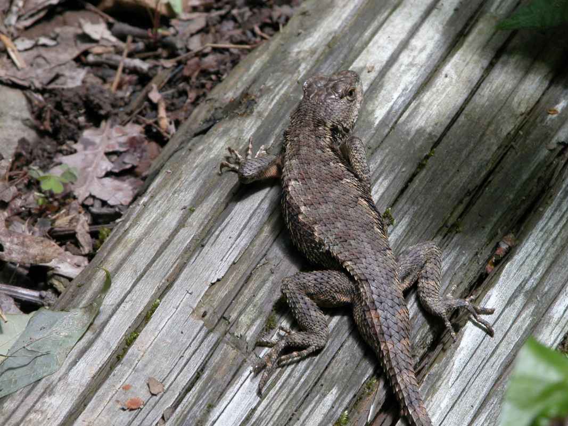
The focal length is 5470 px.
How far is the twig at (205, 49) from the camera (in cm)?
136.6
